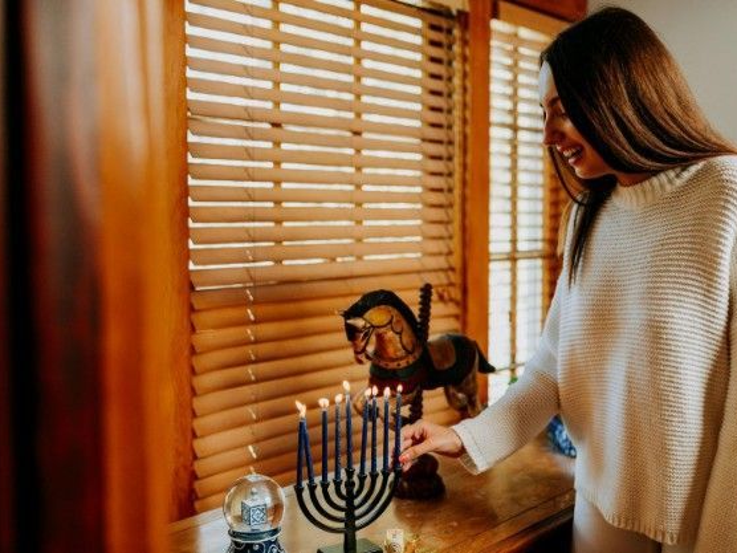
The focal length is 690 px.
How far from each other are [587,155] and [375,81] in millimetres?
743

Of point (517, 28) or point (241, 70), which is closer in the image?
point (241, 70)

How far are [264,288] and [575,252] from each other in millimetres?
682

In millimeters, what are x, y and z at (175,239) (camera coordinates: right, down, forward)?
(-390, -75, 1395)

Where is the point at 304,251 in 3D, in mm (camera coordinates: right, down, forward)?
(-150, -59, 1611)

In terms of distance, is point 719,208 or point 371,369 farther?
point 371,369

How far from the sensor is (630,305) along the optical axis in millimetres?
1220

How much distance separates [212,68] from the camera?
1.43 metres

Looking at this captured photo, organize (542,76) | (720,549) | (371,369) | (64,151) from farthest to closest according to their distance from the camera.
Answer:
(371,369), (542,76), (720,549), (64,151)

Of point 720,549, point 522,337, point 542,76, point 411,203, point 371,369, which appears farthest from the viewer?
point 522,337

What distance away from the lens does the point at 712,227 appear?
1.10 meters

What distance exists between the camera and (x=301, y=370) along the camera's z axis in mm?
1632

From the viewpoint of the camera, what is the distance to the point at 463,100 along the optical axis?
197 centimetres

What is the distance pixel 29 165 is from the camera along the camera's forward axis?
0.30 m

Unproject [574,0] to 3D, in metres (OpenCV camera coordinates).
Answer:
(0.71, -0.94, 2.33)

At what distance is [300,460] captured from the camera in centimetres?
114

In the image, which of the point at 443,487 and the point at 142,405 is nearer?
the point at 142,405

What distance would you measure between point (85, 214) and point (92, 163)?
0.02 meters

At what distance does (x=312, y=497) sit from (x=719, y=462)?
0.67m

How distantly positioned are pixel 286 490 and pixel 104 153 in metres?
1.39

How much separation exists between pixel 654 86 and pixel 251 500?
0.98 metres

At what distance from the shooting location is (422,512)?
4.90 ft

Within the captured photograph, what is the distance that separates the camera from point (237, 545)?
1.10 meters
